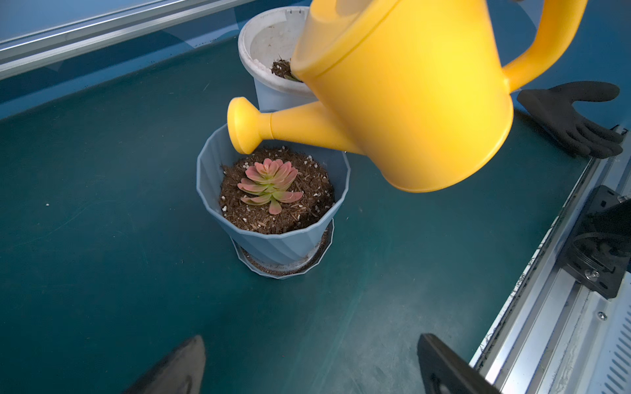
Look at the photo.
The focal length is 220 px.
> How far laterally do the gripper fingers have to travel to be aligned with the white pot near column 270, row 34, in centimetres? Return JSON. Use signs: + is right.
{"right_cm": -5}
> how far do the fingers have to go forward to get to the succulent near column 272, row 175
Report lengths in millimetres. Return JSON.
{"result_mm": 148}
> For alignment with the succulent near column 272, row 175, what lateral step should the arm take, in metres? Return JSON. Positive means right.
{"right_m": -0.04}
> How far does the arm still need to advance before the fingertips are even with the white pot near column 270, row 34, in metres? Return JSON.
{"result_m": 0.30}
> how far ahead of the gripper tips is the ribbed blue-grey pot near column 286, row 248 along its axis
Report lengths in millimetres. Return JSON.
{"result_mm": 98}
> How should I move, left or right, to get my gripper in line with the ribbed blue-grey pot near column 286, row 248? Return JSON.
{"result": "left"}
